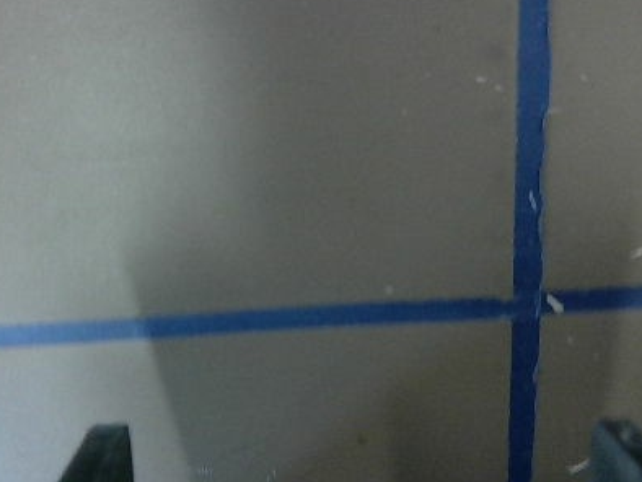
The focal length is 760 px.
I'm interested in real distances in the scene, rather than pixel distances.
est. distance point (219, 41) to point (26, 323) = 0.130 metres
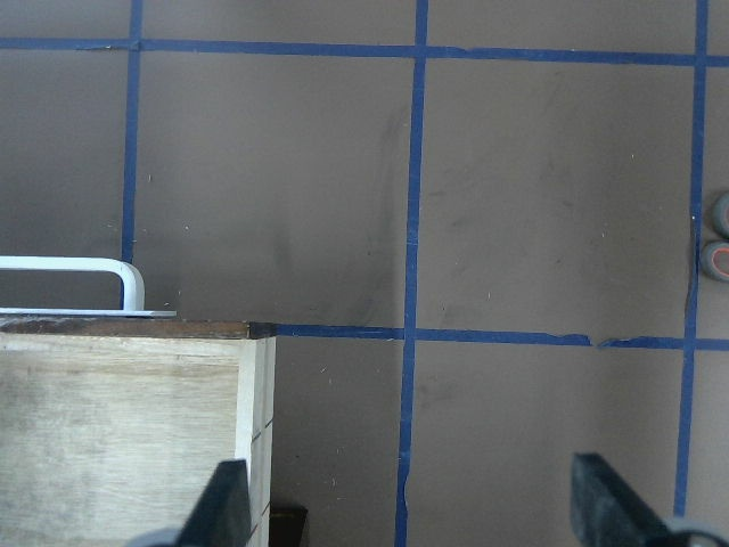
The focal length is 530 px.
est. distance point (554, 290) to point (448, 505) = 0.206 metres
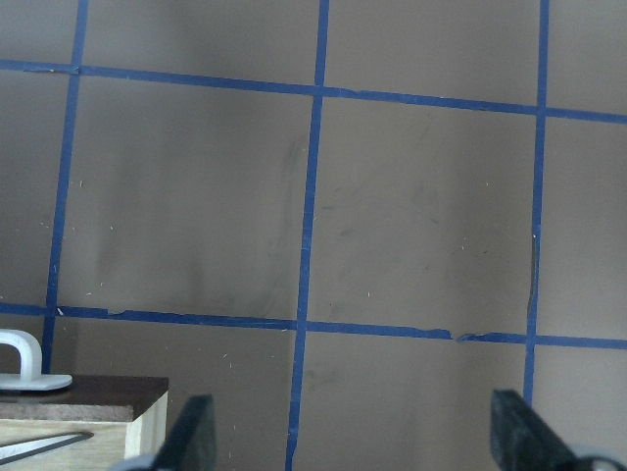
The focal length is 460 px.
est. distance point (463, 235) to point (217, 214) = 0.252 metres
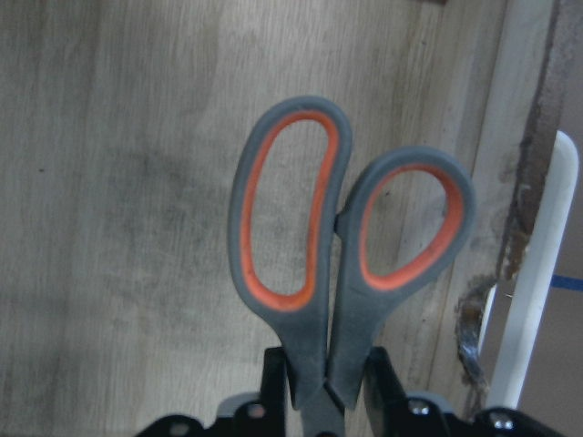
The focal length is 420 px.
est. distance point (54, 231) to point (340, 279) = 0.137 metres
